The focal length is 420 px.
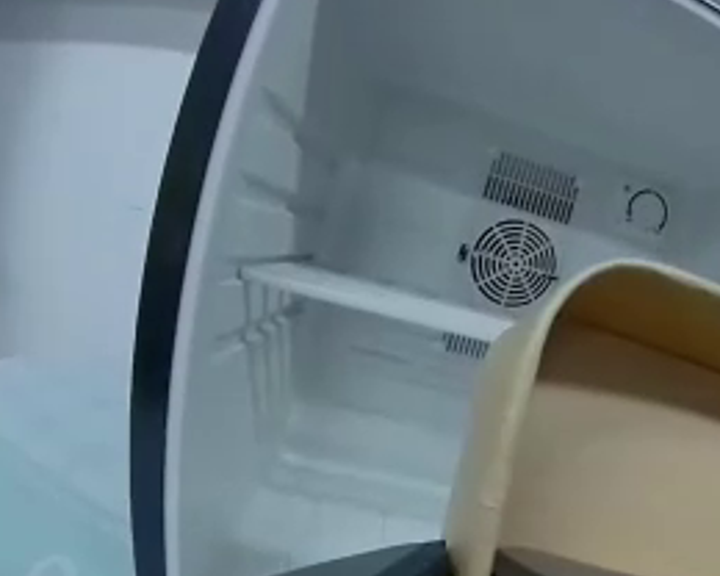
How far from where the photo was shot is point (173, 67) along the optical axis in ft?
2.706

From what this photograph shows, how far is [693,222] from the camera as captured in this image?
0.328 m

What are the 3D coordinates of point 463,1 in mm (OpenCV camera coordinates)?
(52, -171, 219)

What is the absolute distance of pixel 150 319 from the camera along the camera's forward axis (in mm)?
189

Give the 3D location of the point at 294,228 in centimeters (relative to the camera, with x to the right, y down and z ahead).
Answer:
(-4.5, -4.1, 29.3)

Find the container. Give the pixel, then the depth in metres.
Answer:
(671, 438), 0.115 metres

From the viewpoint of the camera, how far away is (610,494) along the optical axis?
0.112 meters

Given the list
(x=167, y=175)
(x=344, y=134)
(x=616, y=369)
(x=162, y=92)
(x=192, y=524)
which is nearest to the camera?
(x=616, y=369)

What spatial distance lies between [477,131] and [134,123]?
2.551 ft

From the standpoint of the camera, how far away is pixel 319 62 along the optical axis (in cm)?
23.7

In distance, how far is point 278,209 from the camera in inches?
9.93

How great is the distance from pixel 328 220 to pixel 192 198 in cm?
19.4

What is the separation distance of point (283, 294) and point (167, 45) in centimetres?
80.6

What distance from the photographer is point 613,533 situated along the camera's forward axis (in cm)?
10.9

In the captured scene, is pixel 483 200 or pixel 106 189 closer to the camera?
pixel 483 200

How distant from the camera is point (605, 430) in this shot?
117 mm

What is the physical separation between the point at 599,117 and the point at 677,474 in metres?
0.285

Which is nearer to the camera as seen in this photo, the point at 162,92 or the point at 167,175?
the point at 167,175
